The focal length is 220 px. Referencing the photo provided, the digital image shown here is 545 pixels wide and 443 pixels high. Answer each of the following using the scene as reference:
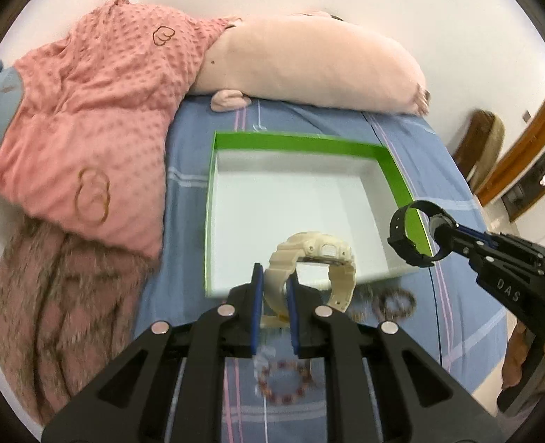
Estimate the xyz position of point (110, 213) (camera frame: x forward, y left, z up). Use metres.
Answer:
(0.173, 0.163, 0.007)

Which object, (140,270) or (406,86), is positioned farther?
(406,86)

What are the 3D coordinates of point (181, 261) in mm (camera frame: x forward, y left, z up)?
(253, 115, -51)

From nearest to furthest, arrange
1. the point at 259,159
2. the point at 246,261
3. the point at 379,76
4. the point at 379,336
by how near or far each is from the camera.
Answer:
the point at 379,336, the point at 246,261, the point at 259,159, the point at 379,76

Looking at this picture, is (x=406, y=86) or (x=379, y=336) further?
(x=406, y=86)

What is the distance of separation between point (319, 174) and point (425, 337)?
1.088 feet

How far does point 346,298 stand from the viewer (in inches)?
5.58

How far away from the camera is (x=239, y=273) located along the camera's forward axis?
258 mm

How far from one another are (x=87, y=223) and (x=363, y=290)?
0.340 meters

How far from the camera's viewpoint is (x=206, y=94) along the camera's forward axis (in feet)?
1.317

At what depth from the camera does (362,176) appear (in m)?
0.367

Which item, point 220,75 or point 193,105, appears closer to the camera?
point 220,75

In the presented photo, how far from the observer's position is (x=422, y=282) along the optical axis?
0.288 meters

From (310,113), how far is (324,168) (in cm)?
17.0

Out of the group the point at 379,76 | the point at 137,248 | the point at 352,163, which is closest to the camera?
the point at 137,248

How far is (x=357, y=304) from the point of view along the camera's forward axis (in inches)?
10.23

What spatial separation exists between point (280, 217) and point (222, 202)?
85 millimetres

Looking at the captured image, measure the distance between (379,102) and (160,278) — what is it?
577mm

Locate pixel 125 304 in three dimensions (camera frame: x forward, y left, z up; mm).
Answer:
(194, 170, -97)

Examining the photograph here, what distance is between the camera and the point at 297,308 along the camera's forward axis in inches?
3.37

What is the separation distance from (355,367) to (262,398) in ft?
0.717

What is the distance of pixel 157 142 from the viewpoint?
0.278 metres

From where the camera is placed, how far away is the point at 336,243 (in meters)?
0.123
